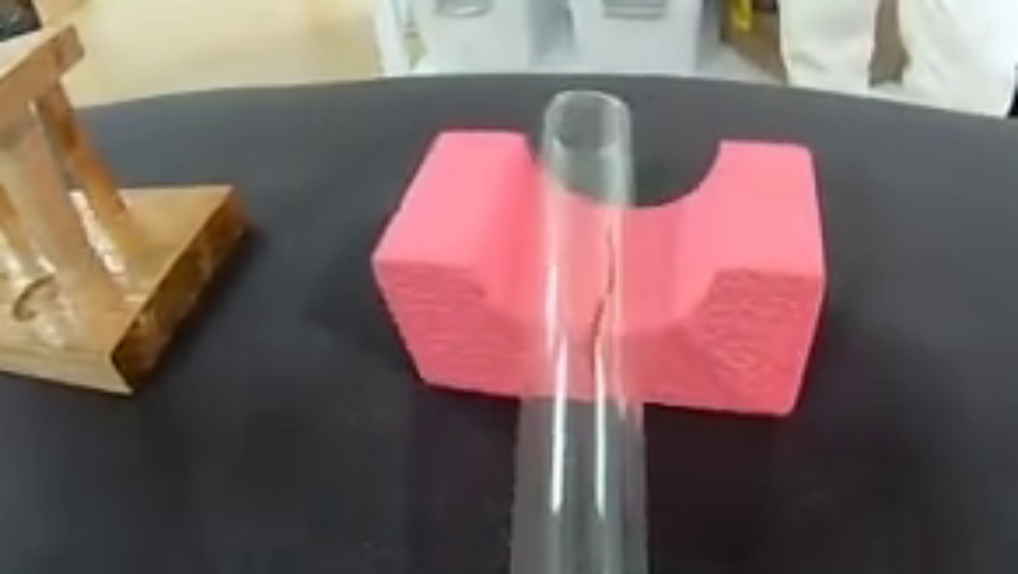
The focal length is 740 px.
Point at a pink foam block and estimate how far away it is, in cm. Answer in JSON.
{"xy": [732, 281], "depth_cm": 12.7}
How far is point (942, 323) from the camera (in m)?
0.165
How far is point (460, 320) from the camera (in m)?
0.143
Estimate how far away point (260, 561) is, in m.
0.130
